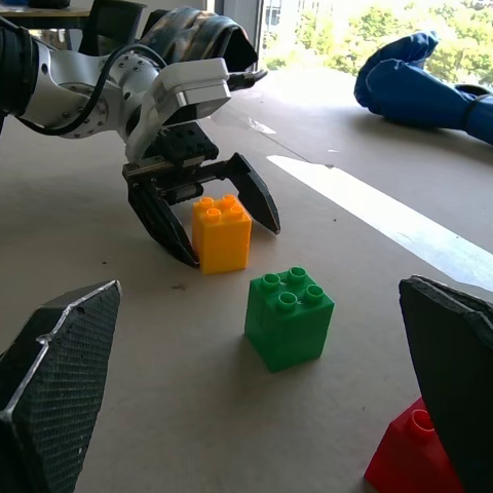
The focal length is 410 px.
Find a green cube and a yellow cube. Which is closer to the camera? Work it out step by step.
Green cube: at (289, 308), depth ≈ 18.8 cm
Yellow cube: at (220, 221), depth ≈ 24.7 cm
Depths: 18.8 < 24.7
Closer: green cube
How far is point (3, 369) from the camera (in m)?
0.06
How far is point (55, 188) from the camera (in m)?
0.35
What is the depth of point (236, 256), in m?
0.26
